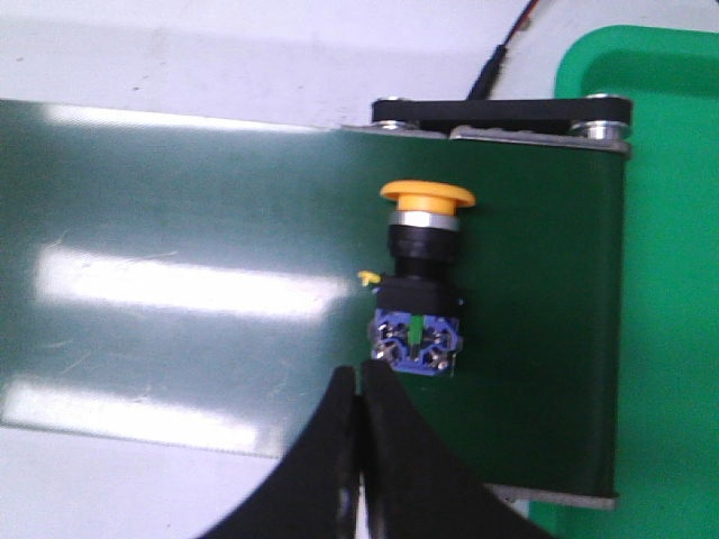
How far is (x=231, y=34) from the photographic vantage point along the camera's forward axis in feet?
1.059

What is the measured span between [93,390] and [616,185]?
0.785 ft

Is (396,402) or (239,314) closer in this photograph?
(396,402)

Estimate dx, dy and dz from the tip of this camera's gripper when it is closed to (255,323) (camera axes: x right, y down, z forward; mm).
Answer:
(-48, -3, 120)

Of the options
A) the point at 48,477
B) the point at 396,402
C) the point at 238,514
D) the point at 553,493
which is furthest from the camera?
the point at 48,477

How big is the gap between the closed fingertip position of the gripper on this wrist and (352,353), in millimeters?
118

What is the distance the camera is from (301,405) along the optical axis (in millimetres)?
233

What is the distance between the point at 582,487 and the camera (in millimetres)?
221

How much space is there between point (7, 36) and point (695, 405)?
0.438 m

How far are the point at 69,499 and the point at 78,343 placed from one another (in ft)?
0.384

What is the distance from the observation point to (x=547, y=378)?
0.227m

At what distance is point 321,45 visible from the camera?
321 millimetres

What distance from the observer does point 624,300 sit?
0.981 feet

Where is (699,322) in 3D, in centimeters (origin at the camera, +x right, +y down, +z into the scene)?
(17.9, 3.5, 29.6)

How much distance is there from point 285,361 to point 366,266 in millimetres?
53

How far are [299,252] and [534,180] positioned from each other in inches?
4.19

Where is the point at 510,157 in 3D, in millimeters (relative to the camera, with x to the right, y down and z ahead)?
(64, -43, 240)

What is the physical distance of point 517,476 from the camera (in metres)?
0.222

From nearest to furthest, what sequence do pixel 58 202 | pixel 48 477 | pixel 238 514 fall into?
pixel 238 514 < pixel 58 202 < pixel 48 477

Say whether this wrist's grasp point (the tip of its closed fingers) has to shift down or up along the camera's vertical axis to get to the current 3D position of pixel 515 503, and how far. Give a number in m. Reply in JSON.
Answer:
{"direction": "down", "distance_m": 0.087}

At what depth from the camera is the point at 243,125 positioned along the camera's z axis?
0.248 metres

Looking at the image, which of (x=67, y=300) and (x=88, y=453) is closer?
(x=67, y=300)

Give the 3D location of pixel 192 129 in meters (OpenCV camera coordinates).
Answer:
(-0.077, -0.057, 0.248)

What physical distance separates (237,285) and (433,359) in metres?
0.091

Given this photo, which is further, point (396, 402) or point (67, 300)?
point (67, 300)

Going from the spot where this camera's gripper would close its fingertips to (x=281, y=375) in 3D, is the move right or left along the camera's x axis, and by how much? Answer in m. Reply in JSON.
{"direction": "left", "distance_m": 0.036}

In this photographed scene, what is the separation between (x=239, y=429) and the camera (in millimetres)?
233
